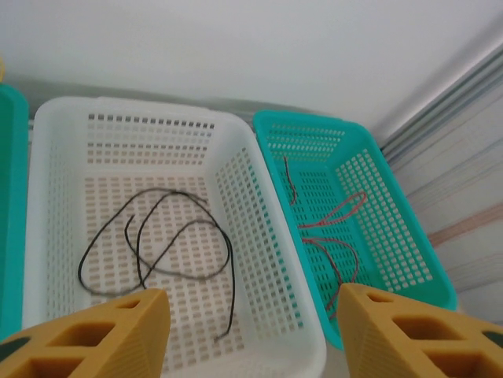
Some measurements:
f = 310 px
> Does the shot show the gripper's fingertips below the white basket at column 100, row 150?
yes
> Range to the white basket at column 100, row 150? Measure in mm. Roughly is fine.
398 millimeters
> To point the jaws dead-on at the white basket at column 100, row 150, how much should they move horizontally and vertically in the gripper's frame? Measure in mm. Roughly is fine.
197 millimeters left; 59 millimeters down
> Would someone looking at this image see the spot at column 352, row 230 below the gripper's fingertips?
no
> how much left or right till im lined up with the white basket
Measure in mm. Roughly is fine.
197 millimeters left
